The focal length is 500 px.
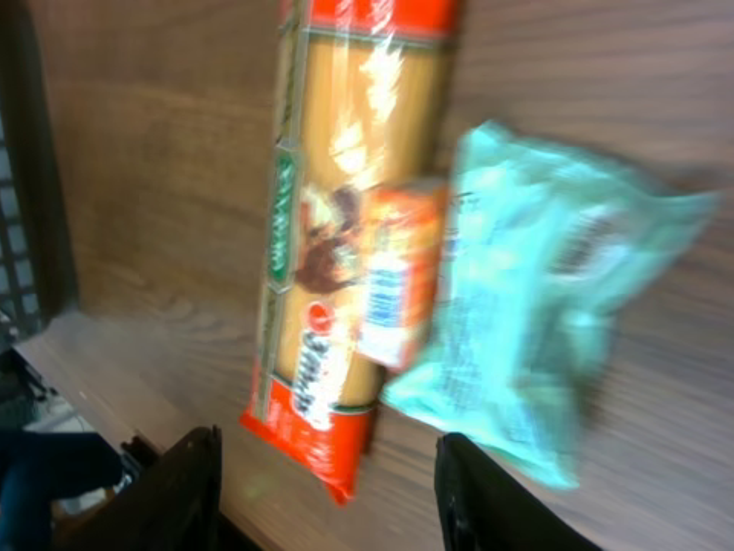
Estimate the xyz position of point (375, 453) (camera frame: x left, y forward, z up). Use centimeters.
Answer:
(-0.4, 29.8, -10.7)

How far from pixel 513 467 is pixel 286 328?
0.428ft

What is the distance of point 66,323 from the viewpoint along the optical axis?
574 mm

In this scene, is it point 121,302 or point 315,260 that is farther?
point 121,302

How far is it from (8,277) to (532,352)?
1.640ft

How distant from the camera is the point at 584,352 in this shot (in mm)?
195

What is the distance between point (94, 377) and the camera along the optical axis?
55.7 cm

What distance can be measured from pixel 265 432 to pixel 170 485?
252 millimetres

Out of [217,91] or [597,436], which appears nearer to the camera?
[597,436]

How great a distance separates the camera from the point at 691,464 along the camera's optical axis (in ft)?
0.640

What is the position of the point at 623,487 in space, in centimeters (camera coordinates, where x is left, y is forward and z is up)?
(-10.6, 21.3, -8.8)

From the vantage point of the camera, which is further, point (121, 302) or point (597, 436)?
point (121, 302)

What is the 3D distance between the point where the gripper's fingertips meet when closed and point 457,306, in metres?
0.115

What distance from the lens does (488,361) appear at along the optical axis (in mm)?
198

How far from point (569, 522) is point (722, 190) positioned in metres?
0.156

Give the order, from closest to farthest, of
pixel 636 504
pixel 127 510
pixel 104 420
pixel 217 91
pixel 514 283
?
pixel 127 510
pixel 514 283
pixel 636 504
pixel 217 91
pixel 104 420

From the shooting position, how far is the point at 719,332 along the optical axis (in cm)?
17.9

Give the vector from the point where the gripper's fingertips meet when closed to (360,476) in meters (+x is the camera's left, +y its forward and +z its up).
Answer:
(-0.002, 0.218, -0.092)

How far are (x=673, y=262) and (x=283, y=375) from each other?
0.191 meters

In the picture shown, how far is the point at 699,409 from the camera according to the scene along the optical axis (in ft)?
0.619

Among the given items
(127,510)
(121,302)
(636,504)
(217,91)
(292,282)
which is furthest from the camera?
(121,302)

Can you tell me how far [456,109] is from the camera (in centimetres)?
21.5

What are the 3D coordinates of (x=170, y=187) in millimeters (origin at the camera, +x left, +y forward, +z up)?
(149, 365, 67)

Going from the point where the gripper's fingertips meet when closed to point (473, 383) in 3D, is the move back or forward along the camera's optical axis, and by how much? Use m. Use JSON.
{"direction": "forward", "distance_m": 0.109}

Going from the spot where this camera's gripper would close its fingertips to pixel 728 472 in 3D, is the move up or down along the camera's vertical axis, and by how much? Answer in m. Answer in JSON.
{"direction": "down", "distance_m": 0.037}

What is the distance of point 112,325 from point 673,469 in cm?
48.1

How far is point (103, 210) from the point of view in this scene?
44.2cm
